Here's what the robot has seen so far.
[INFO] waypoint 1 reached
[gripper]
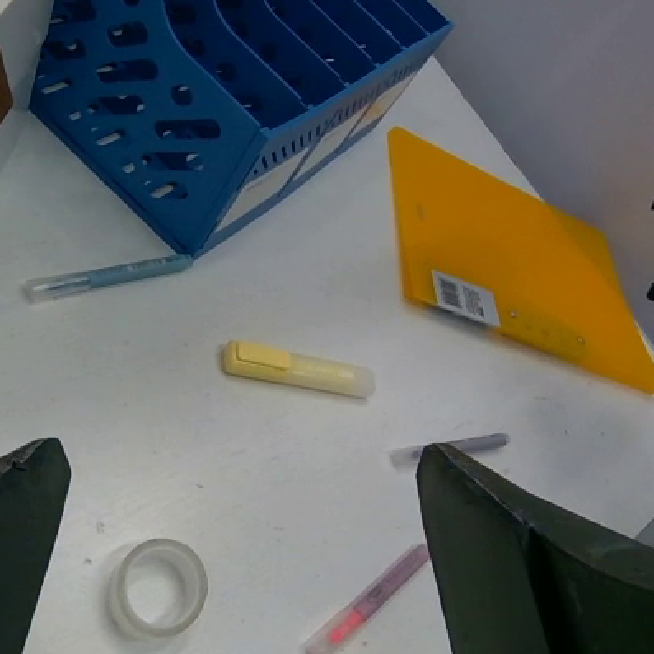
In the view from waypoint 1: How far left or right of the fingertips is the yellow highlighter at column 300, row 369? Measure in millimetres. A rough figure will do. About 30 millimetres to the right, I think.
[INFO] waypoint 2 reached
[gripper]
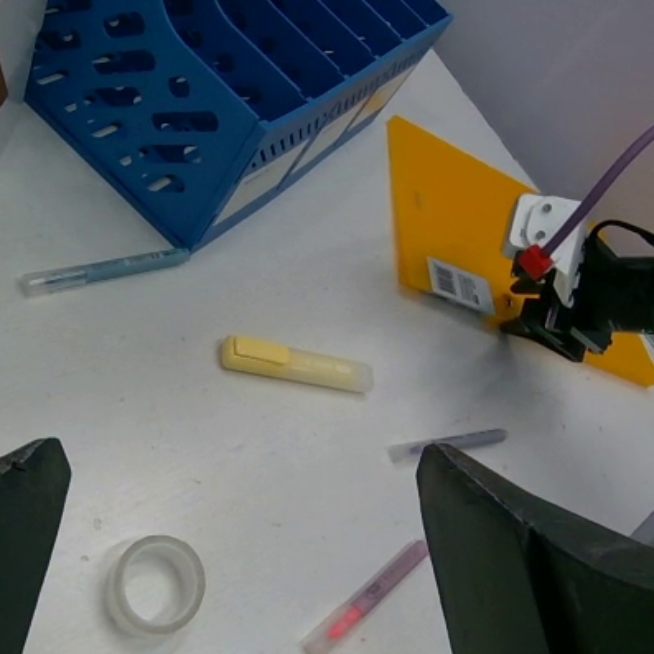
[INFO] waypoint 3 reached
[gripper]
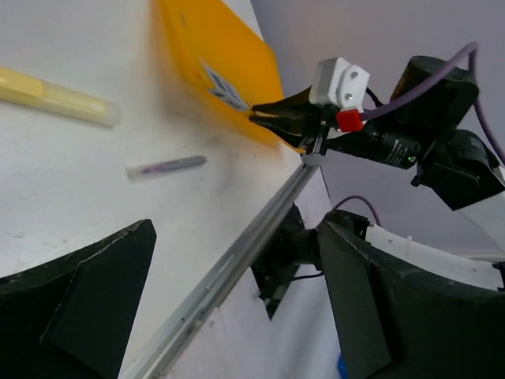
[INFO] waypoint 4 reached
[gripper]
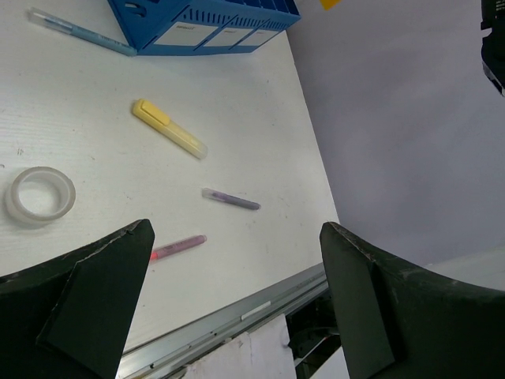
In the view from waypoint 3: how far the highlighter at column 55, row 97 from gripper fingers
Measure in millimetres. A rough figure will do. That's about 210 millimetres.
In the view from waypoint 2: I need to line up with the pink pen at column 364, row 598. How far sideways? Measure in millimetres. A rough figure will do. About 68 millimetres to the right.
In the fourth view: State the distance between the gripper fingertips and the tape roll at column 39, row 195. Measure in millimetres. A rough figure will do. I'd put it at 226 millimetres.
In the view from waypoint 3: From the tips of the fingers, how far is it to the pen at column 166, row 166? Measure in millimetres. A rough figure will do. 232 millimetres, roughly.
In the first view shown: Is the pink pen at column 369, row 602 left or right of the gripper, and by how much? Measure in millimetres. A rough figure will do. 72 millimetres to the right, roughly.
